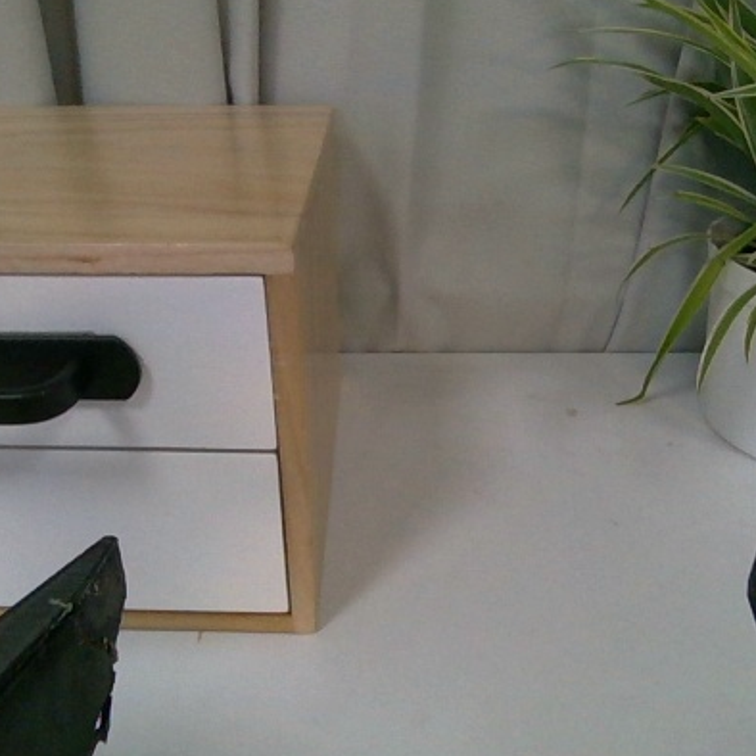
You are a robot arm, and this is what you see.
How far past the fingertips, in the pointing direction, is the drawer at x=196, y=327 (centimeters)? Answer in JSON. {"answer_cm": 19.1}
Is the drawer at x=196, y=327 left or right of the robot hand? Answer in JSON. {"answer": "left"}
